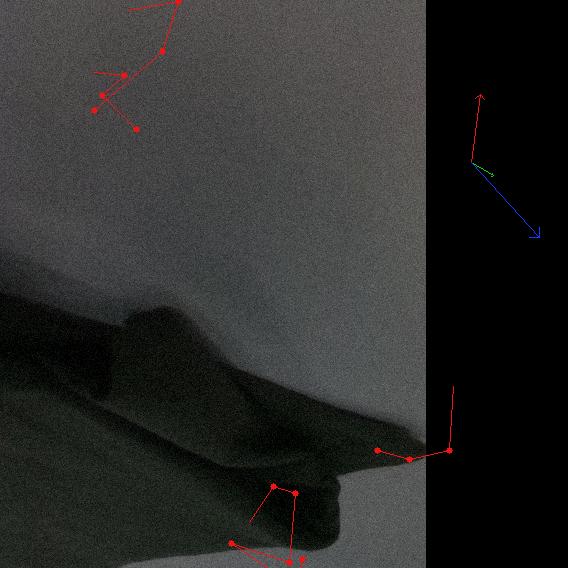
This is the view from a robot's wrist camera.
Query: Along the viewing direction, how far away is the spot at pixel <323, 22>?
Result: 3.9 in
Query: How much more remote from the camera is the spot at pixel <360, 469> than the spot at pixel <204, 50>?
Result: 5.9 in
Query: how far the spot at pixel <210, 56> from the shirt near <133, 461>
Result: 6.2 in
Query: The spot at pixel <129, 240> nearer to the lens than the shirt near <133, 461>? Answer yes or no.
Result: Yes
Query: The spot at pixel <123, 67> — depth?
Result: 4.3 in
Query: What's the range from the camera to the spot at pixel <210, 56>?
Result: 4.2 in
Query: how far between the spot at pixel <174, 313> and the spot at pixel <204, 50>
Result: 3.5 in
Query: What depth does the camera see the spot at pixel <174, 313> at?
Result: 6.9 in
